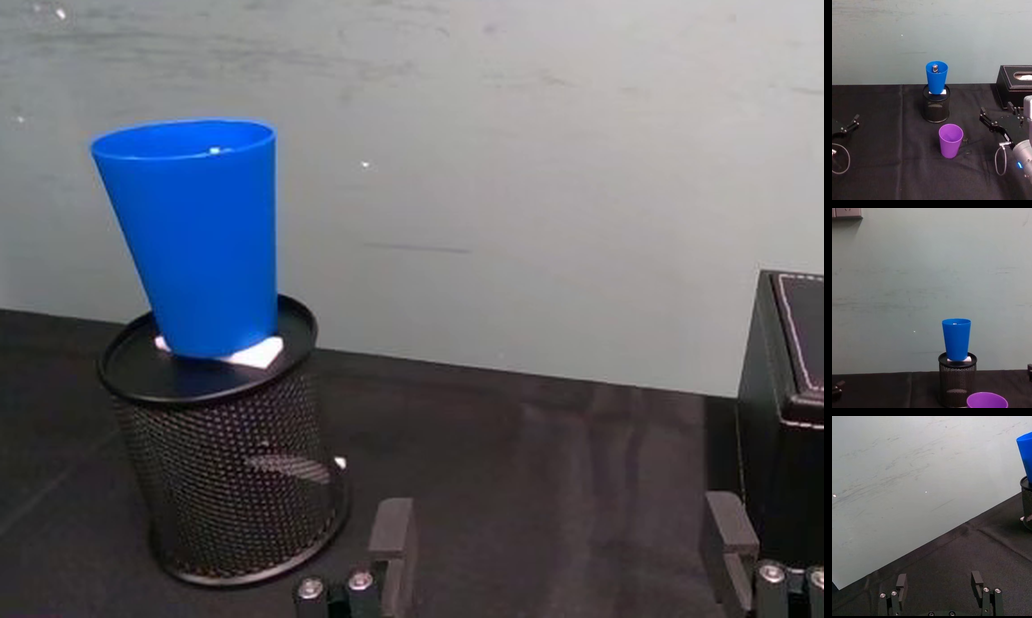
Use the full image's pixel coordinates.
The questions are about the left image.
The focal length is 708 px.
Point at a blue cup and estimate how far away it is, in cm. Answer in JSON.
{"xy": [200, 235], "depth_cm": 24.4}
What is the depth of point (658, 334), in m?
0.759
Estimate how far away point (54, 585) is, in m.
0.292
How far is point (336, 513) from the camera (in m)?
0.322
